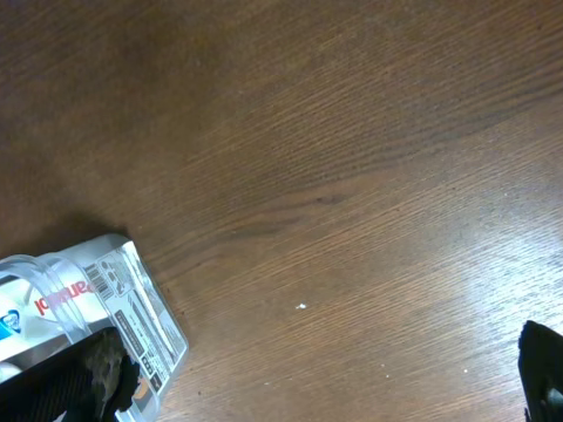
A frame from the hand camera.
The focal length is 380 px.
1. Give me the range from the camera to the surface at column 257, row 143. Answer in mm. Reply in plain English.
The camera is 265 millimeters from the surface at column 257, row 143.
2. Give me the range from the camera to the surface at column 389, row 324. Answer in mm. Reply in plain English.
The camera is 279 millimeters from the surface at column 389, row 324.
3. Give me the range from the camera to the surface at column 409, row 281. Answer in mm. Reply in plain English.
The camera is 270 millimeters from the surface at column 409, row 281.
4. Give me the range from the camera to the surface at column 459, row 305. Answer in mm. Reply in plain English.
The camera is 269 millimeters from the surface at column 459, row 305.
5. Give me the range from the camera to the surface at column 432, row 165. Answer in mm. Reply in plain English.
The camera is 252 millimeters from the surface at column 432, row 165.
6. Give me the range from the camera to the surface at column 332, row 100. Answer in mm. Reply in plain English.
The camera is 252 millimeters from the surface at column 332, row 100.
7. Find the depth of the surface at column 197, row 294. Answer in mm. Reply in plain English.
294 millimeters.
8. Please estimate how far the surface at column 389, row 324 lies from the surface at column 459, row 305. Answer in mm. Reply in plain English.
Looks like 52 millimeters.
